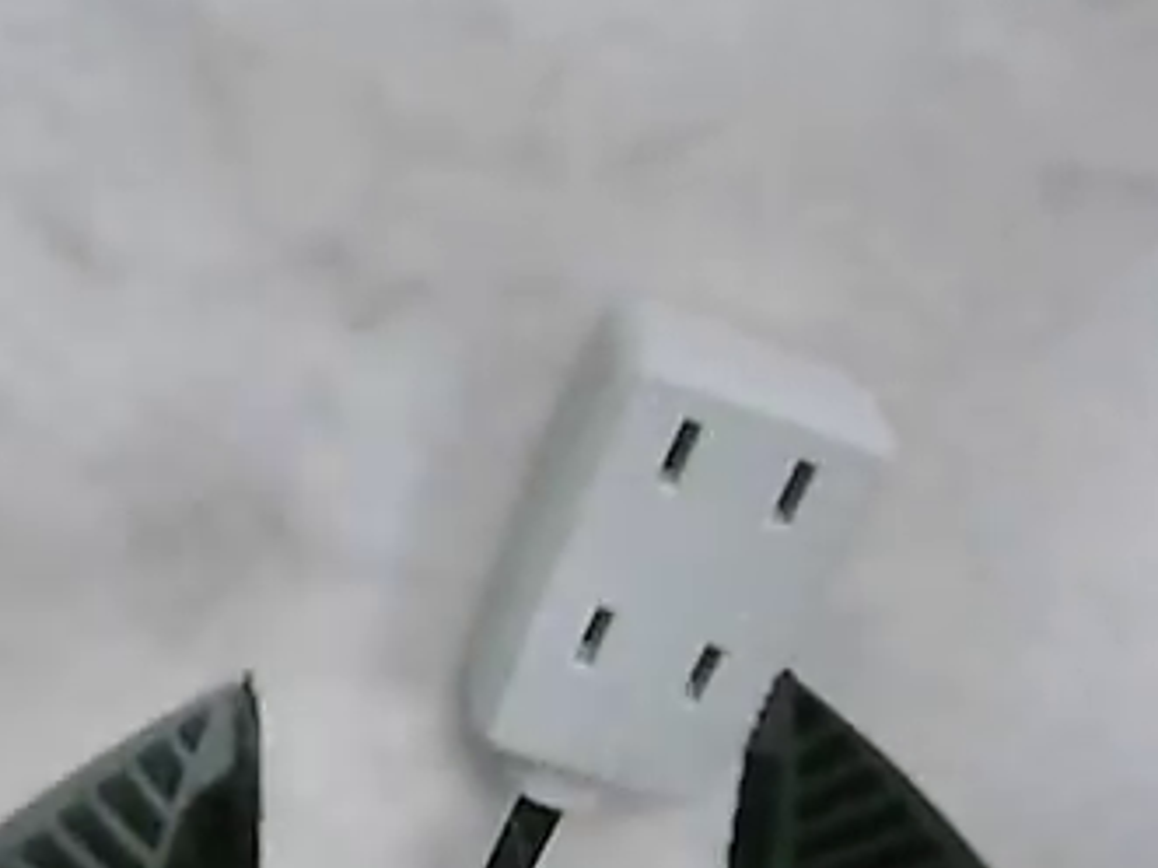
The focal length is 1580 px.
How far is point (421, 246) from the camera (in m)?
0.167
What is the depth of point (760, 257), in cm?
16.6
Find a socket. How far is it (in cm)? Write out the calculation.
Position in the image: (666, 554)
Edges: (573, 776), (759, 349)
Size in pixels = sqrt((759 - 573)^2 + (776 - 349)^2) = 466 px
Physical size ≈ 4.8 cm
Depth = focal length * physical size / size in pixels = 1580 * 4.8 / 466 = 16.3 cm
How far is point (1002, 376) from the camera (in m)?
0.169
